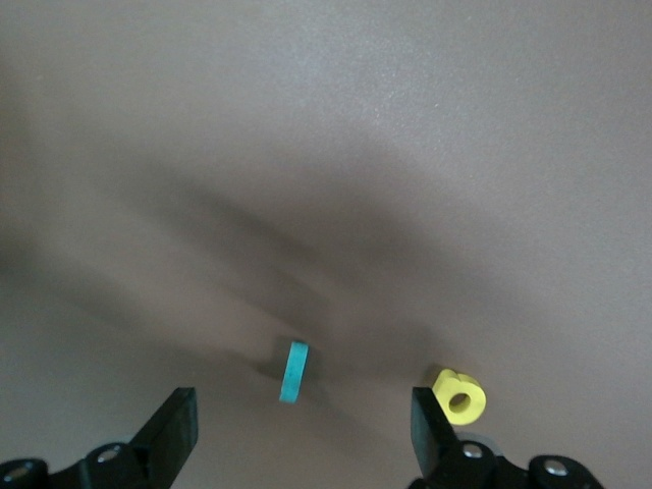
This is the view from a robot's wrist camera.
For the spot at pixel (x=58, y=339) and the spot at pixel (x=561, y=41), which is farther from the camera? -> the spot at pixel (x=58, y=339)
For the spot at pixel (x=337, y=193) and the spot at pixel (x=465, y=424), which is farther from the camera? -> the spot at pixel (x=465, y=424)
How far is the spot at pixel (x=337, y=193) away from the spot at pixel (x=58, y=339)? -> about 16 cm
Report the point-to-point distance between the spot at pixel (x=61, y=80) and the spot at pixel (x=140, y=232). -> about 7 cm
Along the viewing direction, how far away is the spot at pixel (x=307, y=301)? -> about 18 cm
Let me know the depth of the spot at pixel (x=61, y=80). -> about 16 cm
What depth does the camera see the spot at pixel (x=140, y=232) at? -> about 18 cm
